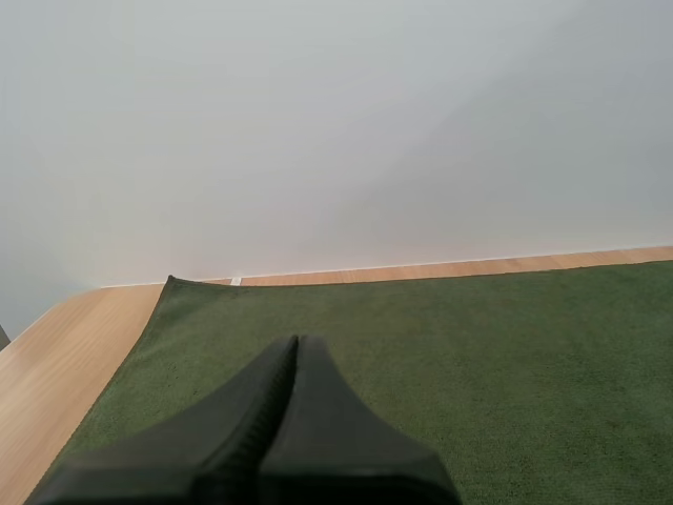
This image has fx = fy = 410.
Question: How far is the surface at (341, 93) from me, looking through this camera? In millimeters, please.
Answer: 411

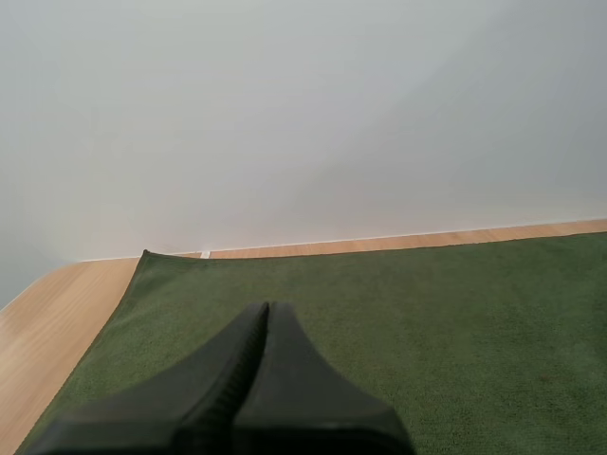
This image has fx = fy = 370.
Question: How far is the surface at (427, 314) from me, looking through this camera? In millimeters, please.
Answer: 349

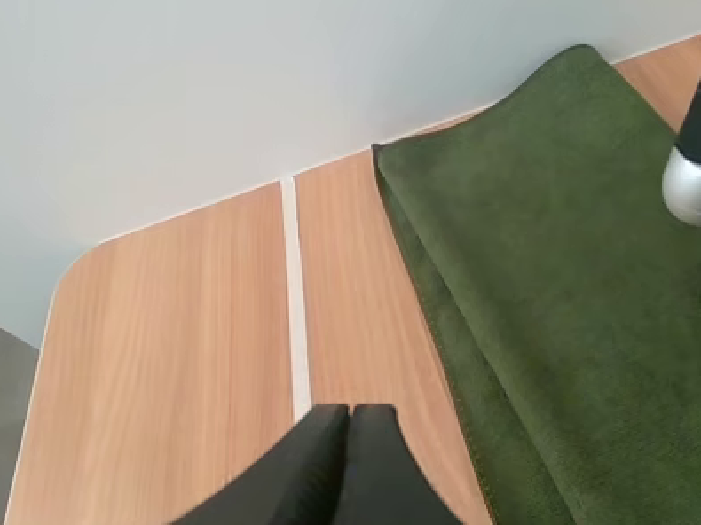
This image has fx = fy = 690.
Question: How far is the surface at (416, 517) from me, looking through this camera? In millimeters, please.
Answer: 77

